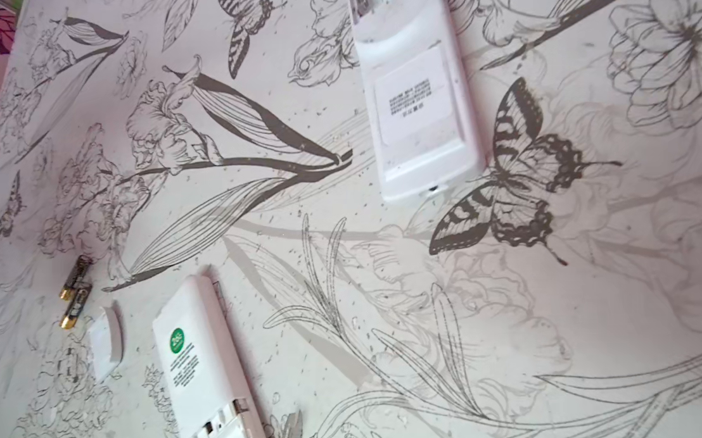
Ranking the spot at pixel (x=479, y=159) and the spot at pixel (x=244, y=76) by depth, the farther comes out as the spot at pixel (x=244, y=76).
By my estimate, the spot at pixel (x=416, y=300) is 216 millimetres from the camera.
For the spot at pixel (x=552, y=119) versus the spot at pixel (x=261, y=2), the deeper object is the spot at pixel (x=261, y=2).
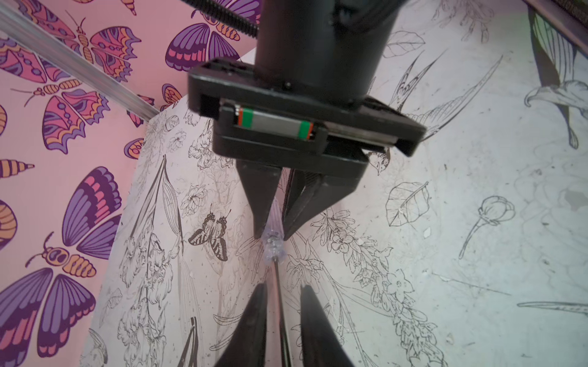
Ranking the spot at pixel (x=48, y=348) and the spot at pixel (x=416, y=276) by depth, the farther comes out as the spot at pixel (x=48, y=348).
By my estimate, the spot at pixel (x=166, y=50) is 496 millimetres from the camera.
For the spot at pixel (x=263, y=155) versus the spot at pixel (x=498, y=148), the deeper object is the spot at pixel (x=498, y=148).
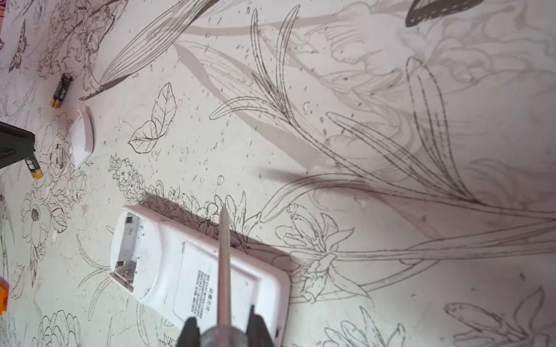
Ranking the spot at pixel (x=204, y=208) and the spot at pixel (x=480, y=220) by depth, the farther comes out as the spot at pixel (x=204, y=208).
By my estimate, the spot at pixel (x=33, y=274) is 319 millimetres from the camera.
For the spot at pixel (x=288, y=210) versus the spot at pixel (x=429, y=271), the deeper object is the spot at pixel (x=288, y=210).
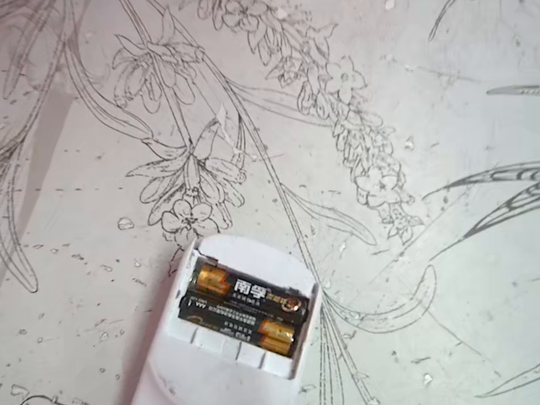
Ranking the spot at pixel (x=286, y=398) and the spot at pixel (x=114, y=260) by depth, the farther comes out as the spot at pixel (x=114, y=260).
By my estimate, the spot at pixel (x=370, y=305) is 185 millimetres from the camera.
